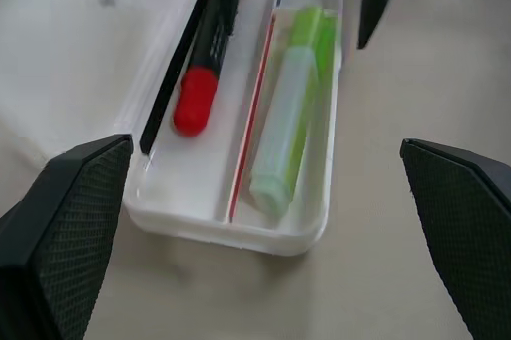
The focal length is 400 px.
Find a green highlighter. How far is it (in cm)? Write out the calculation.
Position in the image: (307, 58)
Edge pixels: (270, 105), (310, 116)
Size in the image = √((310 - 270)² + (116 - 105)²) = 41 px
True size ≈ 1.9 cm
Distance = focal length × true size / size in the image = 400 × 1.9 / 41 = 18.5 cm
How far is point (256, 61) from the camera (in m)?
0.214
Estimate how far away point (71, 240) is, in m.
0.067
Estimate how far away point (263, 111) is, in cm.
19.3
